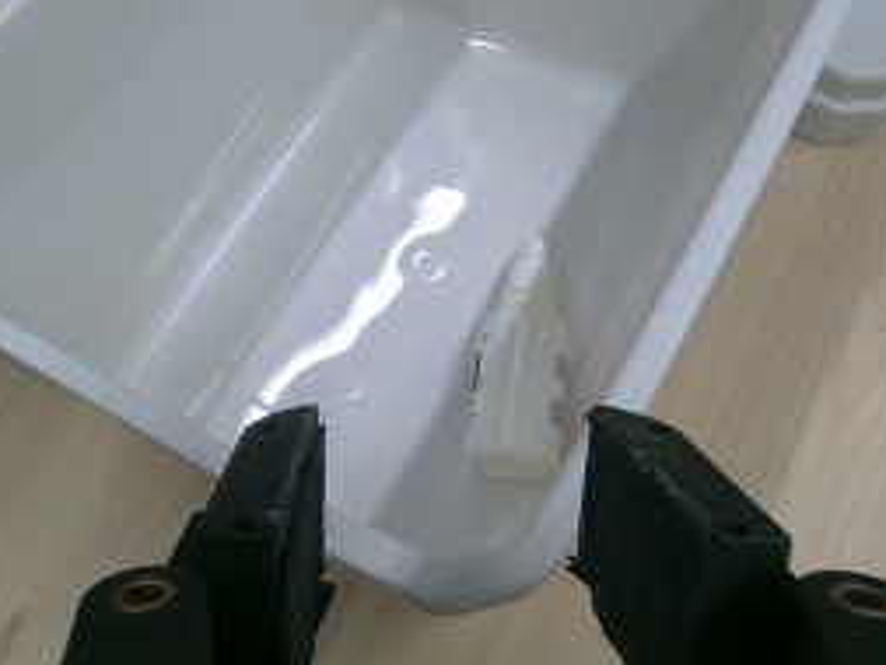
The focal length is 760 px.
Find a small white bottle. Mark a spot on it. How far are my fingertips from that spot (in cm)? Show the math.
Where the fingertips would meet: pixel (453, 467), depth ≈ 11.4 cm
Small white bottle: pixel (520, 383), depth ≈ 25.7 cm
Forward = object depth - fingertip depth = 25.7 - 11.4 = 14.3 cm
Right of the fingertips ≈ 3.5 cm
Down from the fingertips ≈ -1.9 cm
Straight-line distance = √(forward² + right² + down²) = √(14.3² + 3.5² + (-1.9)²) = 14.8 cm
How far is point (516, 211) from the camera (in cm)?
30.0
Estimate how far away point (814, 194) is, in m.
0.294
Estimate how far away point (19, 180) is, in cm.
21.4
